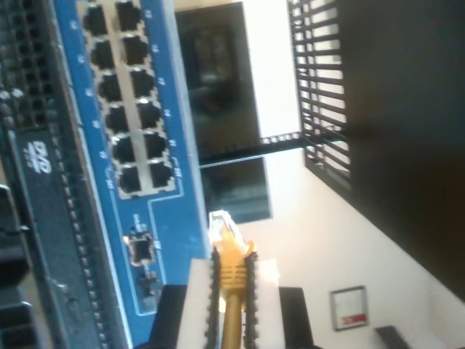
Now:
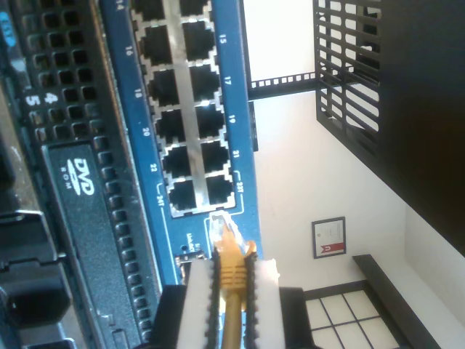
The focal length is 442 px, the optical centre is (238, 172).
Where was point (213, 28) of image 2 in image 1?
[146, 41]
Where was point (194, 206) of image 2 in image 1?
[139, 189]
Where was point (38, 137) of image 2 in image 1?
[7, 124]
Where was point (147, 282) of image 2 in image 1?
[95, 254]
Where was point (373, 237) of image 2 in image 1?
[396, 307]
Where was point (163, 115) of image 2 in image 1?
[110, 111]
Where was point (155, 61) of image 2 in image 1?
[101, 67]
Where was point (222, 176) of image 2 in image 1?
[162, 162]
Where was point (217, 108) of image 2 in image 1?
[154, 104]
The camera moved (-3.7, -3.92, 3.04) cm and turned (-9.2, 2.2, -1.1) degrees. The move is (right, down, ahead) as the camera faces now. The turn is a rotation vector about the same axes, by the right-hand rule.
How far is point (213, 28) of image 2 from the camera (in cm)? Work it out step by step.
Match in image 1: (146, 41)
Lens distortion: small
With the camera's turn undone = (146, 41) rotated by (9.2, -2.2, 1.1) degrees = (125, -45)
Parallax in x = 125 − 213 = -88 px
Pixels from centre = 125 − 238 = -113 px
Depth = (focal length × move right − pixels from centre × move ahead) ÷ parallax = (442 × (-3.7) − (-113) × 3.04) ÷ (-88) = (-1635.4 − (-343.52)) ÷ (-88) = -1291.88 ÷ (-88) = 14.7 cm
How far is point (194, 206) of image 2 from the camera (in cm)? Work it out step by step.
Match in image 1: (139, 189)
Lens distortion: small
With the camera's turn undone = (139, 189) rotated by (9.2, -2.2, 1.1) degrees = (121, 115)
Parallax in y = 115 − 206 = -91 px
Pixels from centre = 115 − 172 = -57 px
Depth = (focal length × move down − pixels from centre × move ahead) ÷ parallax = (442 × (-3.92) − (-57) × 3.04) ÷ (-91) = (-1732.64 − (-173.28)) ÷ (-91) = -1559.36 ÷ (-91) = 17.1 cm
